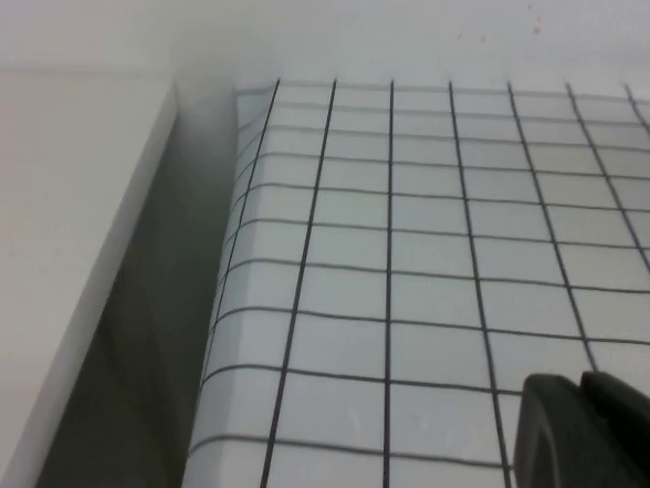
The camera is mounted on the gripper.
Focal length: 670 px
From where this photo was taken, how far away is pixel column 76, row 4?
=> 499 millimeters.
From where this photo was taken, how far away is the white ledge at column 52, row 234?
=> 378 millimeters.
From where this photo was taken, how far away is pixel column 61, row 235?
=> 378 millimeters.
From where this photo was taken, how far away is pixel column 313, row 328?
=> 330 millimeters.
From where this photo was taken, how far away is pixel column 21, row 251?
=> 365 millimeters.
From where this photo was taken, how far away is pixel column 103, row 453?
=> 735 millimeters.
